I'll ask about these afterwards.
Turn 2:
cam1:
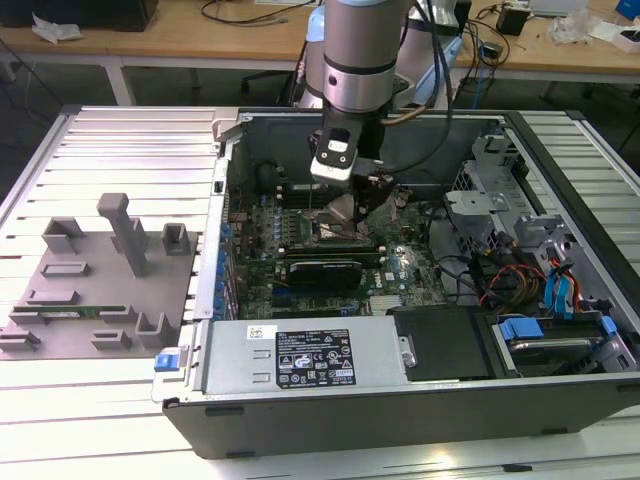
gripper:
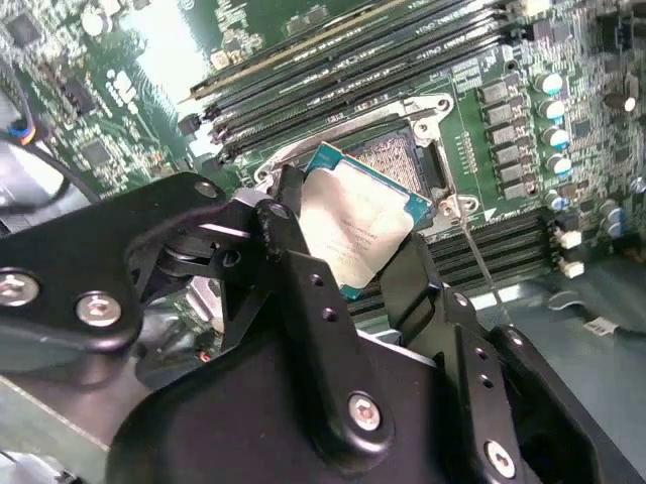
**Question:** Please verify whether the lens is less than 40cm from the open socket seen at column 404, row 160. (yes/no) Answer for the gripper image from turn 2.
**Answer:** yes

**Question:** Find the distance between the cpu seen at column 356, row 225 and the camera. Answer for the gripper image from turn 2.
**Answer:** The camera is 14.4cm from the cpu seen at column 356, row 225.

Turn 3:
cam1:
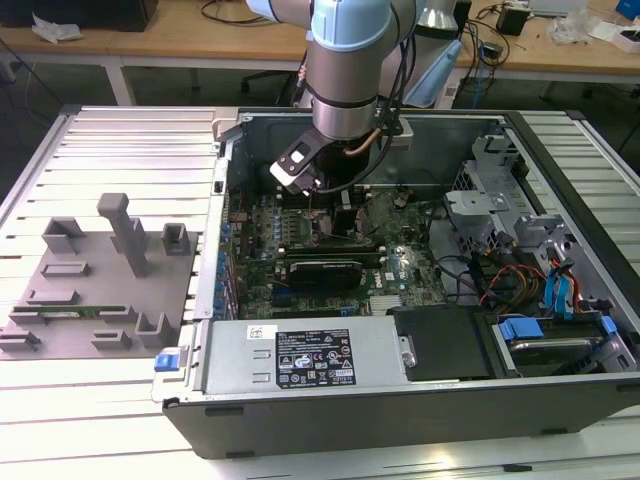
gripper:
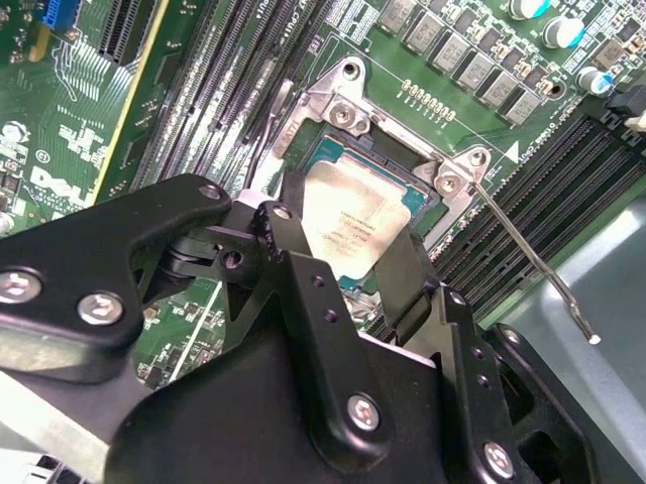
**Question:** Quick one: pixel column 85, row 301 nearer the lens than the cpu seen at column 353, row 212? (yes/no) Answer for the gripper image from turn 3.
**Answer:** yes

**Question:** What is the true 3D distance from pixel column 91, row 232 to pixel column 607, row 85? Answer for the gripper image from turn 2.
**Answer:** approx 21.4cm

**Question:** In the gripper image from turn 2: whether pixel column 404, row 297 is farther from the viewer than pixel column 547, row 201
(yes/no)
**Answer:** no

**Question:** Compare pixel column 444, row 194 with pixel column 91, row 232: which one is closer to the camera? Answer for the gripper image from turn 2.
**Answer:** Pixel column 91, row 232 is in front.

